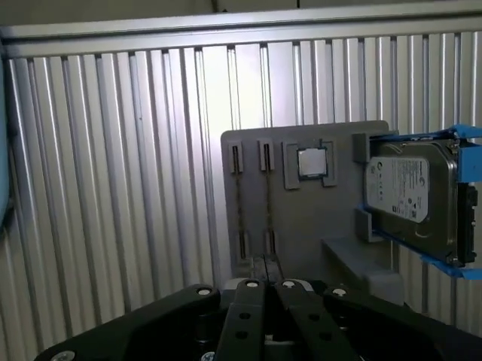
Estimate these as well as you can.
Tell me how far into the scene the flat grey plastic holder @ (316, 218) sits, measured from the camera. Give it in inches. 14.6 inches
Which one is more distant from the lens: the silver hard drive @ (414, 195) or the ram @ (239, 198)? the ram
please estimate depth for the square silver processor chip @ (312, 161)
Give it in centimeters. 35.1 centimeters
